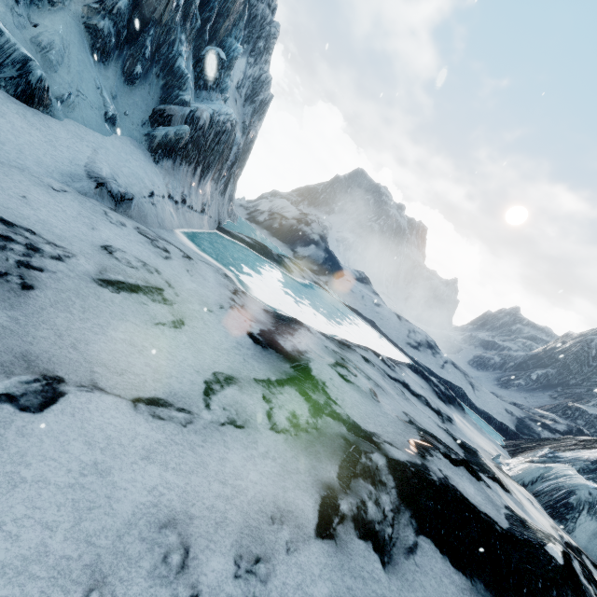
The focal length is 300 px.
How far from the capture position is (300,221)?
142 ft

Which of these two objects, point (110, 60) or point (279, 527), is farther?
point (110, 60)

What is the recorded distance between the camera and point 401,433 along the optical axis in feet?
21.4

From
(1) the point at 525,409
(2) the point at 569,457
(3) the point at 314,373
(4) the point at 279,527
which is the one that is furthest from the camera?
(1) the point at 525,409

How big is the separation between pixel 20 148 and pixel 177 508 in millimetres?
8538

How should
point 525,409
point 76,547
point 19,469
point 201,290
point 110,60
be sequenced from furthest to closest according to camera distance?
1. point 525,409
2. point 110,60
3. point 201,290
4. point 19,469
5. point 76,547

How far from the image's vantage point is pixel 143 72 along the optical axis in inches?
470

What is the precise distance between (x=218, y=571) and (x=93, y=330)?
314 cm

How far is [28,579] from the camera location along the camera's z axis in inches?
72.0

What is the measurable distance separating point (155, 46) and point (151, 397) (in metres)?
14.5

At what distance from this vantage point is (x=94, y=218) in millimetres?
6961

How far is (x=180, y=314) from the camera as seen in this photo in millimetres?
5906

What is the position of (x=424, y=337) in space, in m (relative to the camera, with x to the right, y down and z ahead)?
(15.65, 4.79, 36.97)

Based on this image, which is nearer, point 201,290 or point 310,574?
point 310,574

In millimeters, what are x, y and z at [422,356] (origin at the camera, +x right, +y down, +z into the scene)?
(14065, 6635, 33969)

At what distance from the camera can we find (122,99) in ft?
38.0

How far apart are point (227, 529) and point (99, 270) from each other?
4.41 metres

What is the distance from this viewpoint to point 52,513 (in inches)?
84.4

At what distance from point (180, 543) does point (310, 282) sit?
89.0ft

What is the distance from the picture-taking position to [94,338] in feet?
12.7

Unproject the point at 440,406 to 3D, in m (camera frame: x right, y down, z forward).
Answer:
(7.91, 5.99, 16.59)

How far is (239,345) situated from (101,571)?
4462 millimetres

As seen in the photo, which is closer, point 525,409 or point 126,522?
point 126,522
